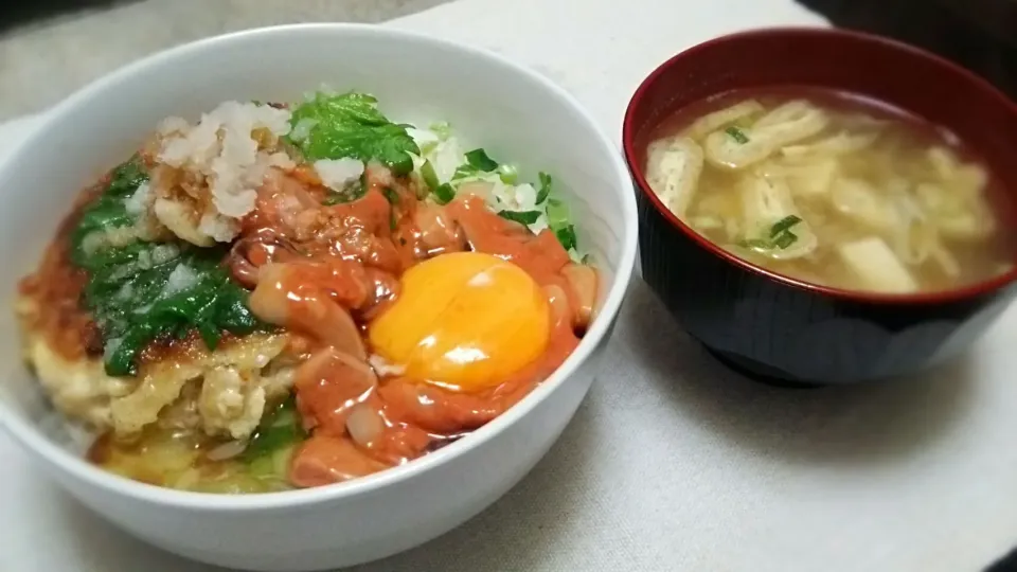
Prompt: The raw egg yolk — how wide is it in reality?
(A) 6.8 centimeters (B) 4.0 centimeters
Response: (B)

